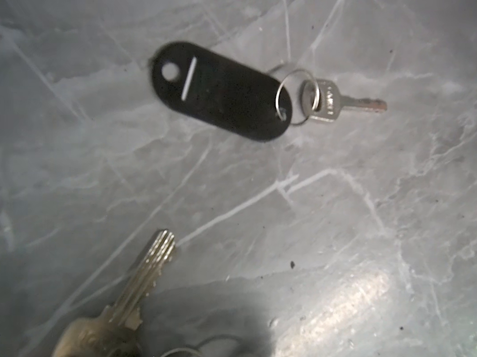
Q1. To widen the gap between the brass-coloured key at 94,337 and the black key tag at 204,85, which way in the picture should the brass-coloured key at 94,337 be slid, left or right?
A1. left

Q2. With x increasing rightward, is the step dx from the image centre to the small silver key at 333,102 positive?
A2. yes

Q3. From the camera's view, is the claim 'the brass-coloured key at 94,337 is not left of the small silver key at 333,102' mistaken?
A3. yes

